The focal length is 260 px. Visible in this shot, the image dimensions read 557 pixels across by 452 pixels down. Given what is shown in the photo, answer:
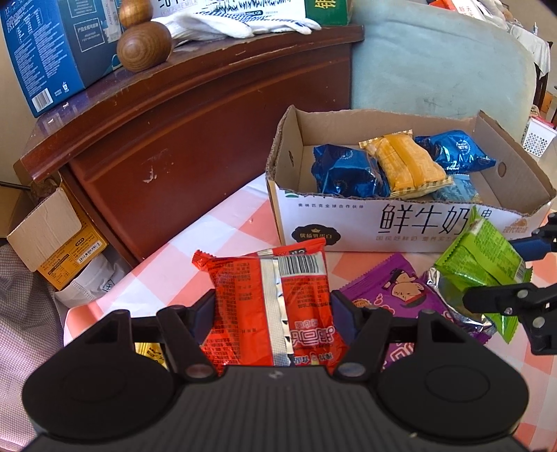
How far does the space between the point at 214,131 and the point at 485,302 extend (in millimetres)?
281

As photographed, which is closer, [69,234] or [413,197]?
[413,197]

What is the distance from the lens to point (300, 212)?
0.678 feet

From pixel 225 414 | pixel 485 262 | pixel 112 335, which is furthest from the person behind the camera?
pixel 485 262

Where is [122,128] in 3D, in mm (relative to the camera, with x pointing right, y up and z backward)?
(-130, 90, -180)

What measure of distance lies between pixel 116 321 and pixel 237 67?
238mm

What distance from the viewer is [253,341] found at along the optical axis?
122 millimetres

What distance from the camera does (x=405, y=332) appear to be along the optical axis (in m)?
0.08

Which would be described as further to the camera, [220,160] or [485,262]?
[220,160]

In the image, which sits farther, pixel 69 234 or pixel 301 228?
pixel 69 234

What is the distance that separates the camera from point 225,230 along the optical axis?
27.8 cm

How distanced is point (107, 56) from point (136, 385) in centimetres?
43.3

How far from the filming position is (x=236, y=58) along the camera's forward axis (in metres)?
0.21

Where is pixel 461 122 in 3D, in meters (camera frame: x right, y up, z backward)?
(0.266, 0.159, -0.276)

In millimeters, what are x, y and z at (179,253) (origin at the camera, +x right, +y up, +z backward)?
(-102, -22, -263)

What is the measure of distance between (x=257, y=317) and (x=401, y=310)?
0.10 metres

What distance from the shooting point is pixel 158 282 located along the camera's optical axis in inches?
9.52

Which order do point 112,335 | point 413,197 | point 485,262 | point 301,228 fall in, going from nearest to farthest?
point 112,335 < point 485,262 < point 301,228 < point 413,197

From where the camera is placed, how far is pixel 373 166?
0.23 metres

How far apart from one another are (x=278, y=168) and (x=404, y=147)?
16.0cm

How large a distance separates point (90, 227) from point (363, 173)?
1.242 ft

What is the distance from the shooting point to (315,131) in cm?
34.3

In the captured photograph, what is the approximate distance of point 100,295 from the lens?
368mm
